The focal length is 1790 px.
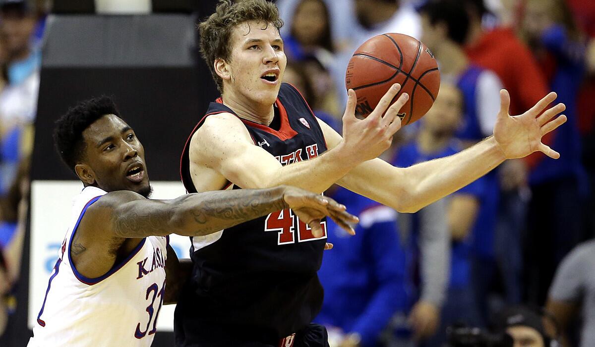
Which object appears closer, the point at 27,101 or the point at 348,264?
the point at 348,264

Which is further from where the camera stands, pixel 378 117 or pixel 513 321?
pixel 513 321

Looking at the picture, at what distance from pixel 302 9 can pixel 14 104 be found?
3400 mm

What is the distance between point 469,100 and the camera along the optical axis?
52.1ft

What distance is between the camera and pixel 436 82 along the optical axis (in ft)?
29.0

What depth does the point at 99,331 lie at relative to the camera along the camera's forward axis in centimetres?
823

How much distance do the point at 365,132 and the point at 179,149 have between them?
493cm

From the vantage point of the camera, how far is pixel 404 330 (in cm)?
1470

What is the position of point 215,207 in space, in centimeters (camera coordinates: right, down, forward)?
(-31, 13, 687)

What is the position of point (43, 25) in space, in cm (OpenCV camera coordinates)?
(-306, -179, 2153)

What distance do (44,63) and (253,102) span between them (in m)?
4.08

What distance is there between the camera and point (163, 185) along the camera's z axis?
11.7 meters

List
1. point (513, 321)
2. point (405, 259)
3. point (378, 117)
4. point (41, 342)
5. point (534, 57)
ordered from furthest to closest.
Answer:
point (534, 57) > point (405, 259) > point (513, 321) > point (41, 342) > point (378, 117)

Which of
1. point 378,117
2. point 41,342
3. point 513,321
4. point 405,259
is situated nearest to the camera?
point 378,117

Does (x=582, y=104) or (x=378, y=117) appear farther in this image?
(x=582, y=104)

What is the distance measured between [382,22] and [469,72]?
7.48 feet

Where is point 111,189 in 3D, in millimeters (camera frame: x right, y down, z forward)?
(-877, 76, 8406)

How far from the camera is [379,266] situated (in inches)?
548

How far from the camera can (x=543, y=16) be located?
1712 cm

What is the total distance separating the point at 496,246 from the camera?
52.1 feet

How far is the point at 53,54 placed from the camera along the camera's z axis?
12250 millimetres

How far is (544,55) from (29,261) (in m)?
7.07

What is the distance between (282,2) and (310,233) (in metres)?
11.9
